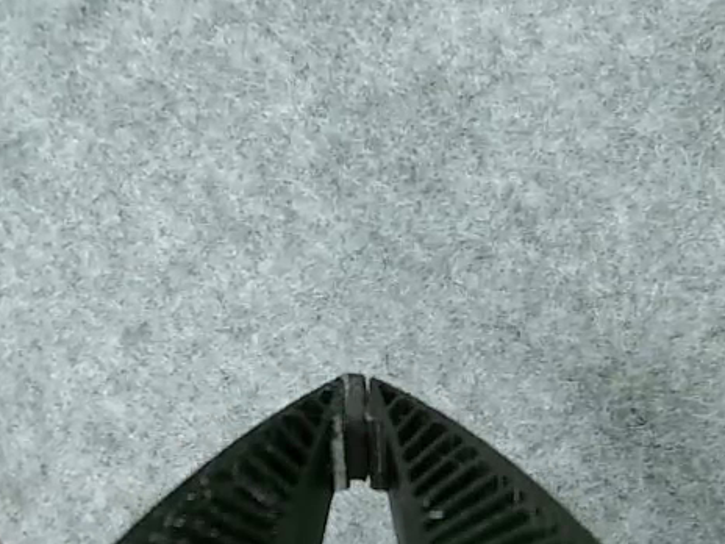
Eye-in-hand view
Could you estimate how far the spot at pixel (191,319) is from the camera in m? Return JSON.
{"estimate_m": 0.218}
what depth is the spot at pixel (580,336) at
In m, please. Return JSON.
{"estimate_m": 0.196}
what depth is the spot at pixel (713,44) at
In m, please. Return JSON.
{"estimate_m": 0.188}
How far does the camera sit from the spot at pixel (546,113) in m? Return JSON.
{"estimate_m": 0.197}
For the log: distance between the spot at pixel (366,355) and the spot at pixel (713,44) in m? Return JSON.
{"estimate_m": 0.127}
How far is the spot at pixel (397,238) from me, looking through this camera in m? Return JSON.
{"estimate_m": 0.206}
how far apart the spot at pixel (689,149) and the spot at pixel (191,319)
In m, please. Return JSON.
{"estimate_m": 0.151}
